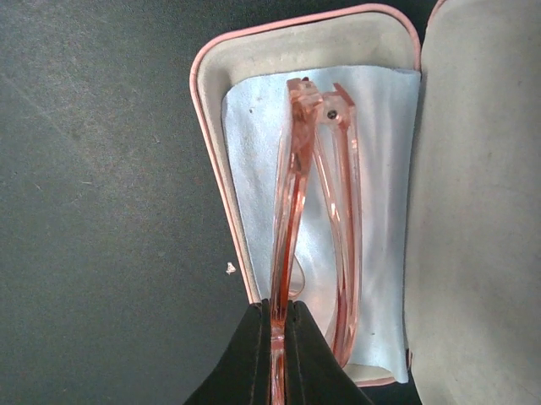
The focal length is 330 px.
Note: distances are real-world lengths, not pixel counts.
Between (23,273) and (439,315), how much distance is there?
0.18 meters

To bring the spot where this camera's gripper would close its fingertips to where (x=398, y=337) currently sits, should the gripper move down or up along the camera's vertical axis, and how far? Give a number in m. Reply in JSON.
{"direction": "down", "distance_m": 0.026}

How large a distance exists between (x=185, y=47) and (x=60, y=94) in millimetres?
49

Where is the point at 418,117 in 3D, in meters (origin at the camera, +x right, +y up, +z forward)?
(0.048, 0.027, 0.104)

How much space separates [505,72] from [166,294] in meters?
0.15

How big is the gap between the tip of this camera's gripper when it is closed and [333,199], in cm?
4.7

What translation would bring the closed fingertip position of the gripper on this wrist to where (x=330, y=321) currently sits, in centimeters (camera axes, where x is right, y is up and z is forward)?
(2.5, -1.8, 4.9)

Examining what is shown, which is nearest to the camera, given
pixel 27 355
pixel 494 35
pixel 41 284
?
pixel 494 35

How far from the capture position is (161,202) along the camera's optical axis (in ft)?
0.45

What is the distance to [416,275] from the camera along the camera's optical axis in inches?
5.03

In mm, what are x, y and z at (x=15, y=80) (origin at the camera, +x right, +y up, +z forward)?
(-88, 43, 115)

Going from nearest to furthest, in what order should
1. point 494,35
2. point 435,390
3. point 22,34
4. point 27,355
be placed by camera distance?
point 494,35, point 22,34, point 435,390, point 27,355

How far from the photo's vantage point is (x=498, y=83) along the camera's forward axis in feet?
0.26

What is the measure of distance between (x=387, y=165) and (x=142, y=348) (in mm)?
156

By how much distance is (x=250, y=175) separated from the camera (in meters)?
0.12

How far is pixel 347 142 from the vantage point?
0.350ft

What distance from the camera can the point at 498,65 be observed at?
0.251 ft

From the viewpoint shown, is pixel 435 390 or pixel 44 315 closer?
pixel 435 390

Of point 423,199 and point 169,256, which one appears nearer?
point 423,199

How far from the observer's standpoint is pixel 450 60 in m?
0.09

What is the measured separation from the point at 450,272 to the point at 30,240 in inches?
6.76

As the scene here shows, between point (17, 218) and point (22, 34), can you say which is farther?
point (17, 218)

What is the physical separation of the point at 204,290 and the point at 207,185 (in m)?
0.06

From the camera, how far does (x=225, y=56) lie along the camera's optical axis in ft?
0.33

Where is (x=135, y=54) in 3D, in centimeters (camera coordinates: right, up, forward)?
(-4.4, 5.0, 11.0)

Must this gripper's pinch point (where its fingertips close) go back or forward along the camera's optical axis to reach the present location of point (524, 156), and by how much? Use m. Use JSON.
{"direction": "back", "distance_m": 0.017}

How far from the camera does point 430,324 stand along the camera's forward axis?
5.17 inches
